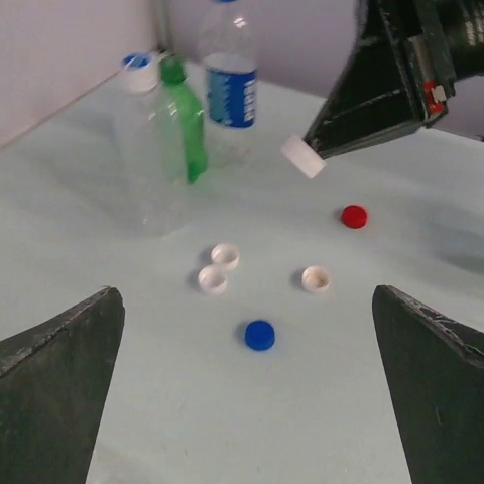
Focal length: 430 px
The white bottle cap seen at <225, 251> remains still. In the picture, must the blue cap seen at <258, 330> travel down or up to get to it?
up

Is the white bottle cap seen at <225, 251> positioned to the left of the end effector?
yes

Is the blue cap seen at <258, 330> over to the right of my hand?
yes

